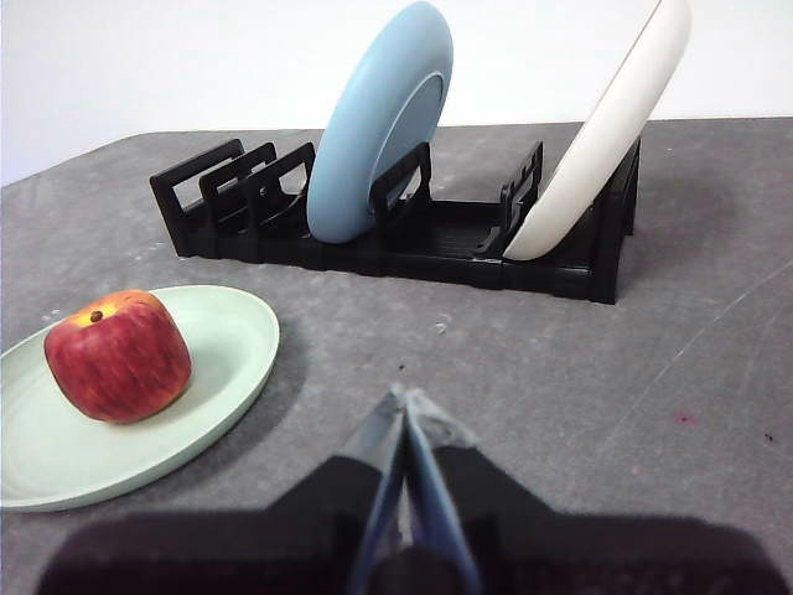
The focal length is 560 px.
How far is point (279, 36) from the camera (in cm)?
82.1
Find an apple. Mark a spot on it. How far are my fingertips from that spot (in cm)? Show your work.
Where the fingertips would meet: at (405, 403), depth ≈ 13.4 cm
Apple: at (119, 353), depth ≈ 30.0 cm
Forward = object depth − fingertip depth = 30.0 − 13.4 = 16.6 cm
Right of the fingertips ≈ -15.3 cm
Down from the fingertips ≈ 0.5 cm
Distance = √(forward² + right² + down²) = √(16.6² + (-15.3)² + 0.5²) = 22.6 cm
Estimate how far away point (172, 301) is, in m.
0.423
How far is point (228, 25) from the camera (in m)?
0.840
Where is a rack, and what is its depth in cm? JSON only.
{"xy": [421, 243], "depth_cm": 48.0}
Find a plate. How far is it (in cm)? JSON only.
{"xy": [229, 341], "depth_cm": 39.1}
